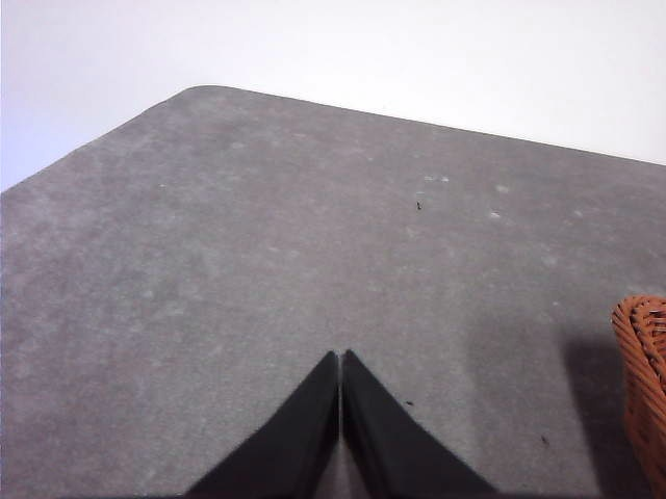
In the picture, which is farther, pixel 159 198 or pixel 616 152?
pixel 616 152

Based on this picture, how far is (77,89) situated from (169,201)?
0.505 meters

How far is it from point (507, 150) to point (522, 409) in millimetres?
480

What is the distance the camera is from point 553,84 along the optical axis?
0.680 meters

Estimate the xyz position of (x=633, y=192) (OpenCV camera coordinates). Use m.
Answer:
(0.364, -0.071, 0.603)

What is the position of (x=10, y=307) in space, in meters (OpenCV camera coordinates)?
(-0.205, 0.036, 0.290)

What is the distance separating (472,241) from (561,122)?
1.243ft

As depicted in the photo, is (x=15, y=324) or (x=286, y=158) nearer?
(x=15, y=324)

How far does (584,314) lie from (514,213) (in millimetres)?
162

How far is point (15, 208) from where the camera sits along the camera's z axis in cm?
38.1

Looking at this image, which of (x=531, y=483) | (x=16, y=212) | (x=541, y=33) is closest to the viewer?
(x=531, y=483)

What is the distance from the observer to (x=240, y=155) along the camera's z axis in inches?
21.00

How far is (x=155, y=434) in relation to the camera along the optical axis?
0.768 feet

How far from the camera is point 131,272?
0.335 m

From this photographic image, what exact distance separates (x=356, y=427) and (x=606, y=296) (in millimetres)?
372

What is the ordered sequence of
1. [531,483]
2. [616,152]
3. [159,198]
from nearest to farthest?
[531,483] < [159,198] < [616,152]

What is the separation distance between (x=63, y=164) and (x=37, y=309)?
21.6 centimetres

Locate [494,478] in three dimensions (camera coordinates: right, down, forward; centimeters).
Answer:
(7.5, 11.6, 24.0)

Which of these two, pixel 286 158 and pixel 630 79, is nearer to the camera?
pixel 286 158

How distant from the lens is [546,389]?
29.7 cm

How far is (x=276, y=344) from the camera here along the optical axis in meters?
0.297

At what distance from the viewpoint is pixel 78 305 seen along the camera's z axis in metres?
0.301

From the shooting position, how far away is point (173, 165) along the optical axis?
0.488 m
